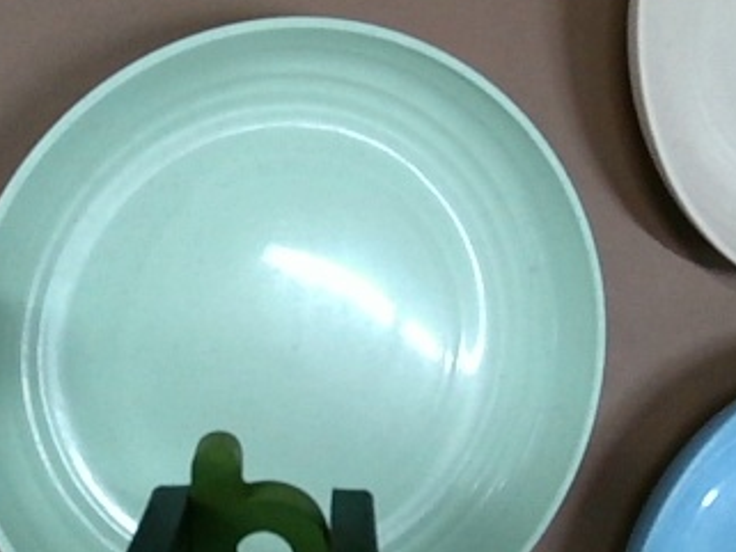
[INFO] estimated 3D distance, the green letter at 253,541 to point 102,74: 0.149 metres
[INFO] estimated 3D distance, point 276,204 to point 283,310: 0.033 metres
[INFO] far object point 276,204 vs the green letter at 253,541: Point 276,204
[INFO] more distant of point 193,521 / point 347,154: Point 347,154
